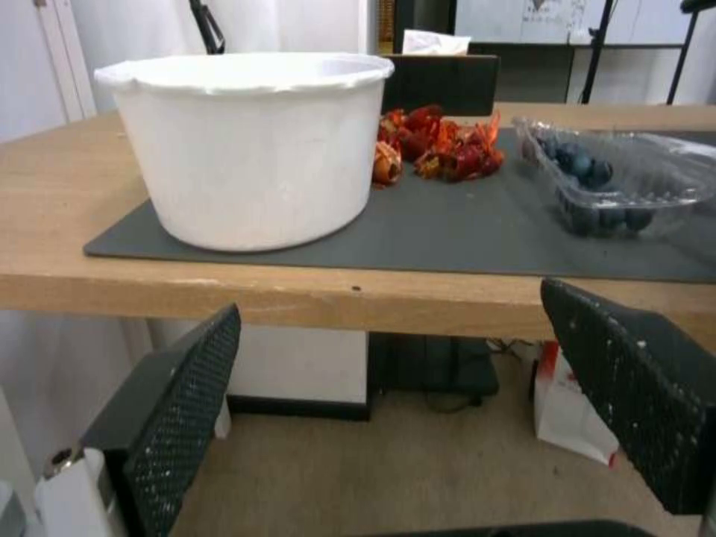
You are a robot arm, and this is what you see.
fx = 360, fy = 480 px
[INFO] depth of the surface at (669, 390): 0.071 m
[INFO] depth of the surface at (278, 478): 1.032 m
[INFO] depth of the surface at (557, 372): 1.031 m
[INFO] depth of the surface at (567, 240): 0.283 m
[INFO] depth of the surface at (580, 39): 2.310 m
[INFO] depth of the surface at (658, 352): 0.077 m
